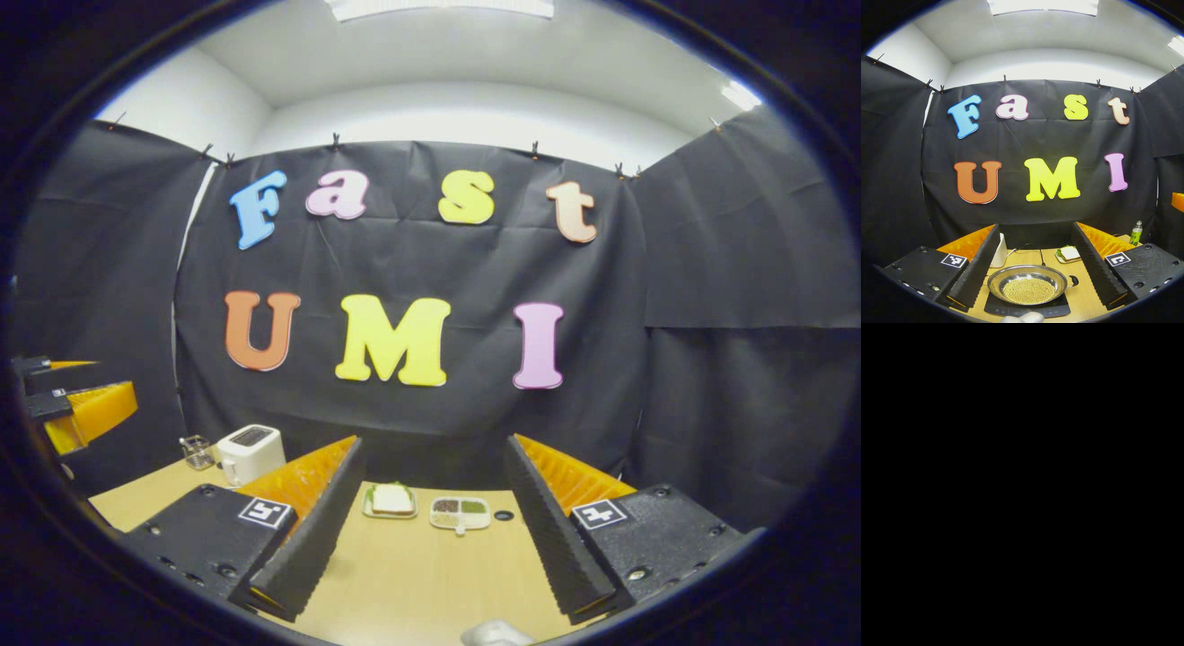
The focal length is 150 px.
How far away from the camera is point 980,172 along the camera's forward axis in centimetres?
87.5

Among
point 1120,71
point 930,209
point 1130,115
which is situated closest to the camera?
point 930,209

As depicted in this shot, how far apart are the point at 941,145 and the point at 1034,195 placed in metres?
0.75

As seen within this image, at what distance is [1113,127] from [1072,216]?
0.78 meters

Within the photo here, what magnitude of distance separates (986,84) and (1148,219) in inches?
68.50

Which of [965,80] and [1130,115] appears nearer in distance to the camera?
[1130,115]

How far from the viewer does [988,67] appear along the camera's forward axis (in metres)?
1.07

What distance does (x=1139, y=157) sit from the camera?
31.91 inches

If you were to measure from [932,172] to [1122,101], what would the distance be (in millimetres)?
1628

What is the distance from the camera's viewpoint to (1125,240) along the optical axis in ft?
1.99

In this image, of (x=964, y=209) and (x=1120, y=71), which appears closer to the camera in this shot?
(x=964, y=209)

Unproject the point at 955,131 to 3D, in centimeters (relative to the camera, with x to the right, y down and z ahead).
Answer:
(-47.7, -24.2, 92.1)

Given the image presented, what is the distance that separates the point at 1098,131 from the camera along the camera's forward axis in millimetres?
898

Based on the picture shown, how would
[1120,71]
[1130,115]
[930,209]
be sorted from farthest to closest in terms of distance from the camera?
[1120,71] → [1130,115] → [930,209]

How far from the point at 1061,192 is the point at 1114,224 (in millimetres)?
491

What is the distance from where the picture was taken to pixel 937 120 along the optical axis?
930mm

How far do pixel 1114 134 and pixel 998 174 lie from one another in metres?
0.89

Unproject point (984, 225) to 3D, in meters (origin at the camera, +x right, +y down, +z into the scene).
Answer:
(-0.251, 0.457, 0.804)

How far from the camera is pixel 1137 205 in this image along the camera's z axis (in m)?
0.74

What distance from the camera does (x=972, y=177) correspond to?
0.87m

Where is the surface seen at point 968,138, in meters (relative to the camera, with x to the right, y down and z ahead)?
(-0.370, -0.177, 0.916)

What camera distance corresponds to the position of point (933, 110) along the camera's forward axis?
93.9cm

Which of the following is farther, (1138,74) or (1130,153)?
(1138,74)
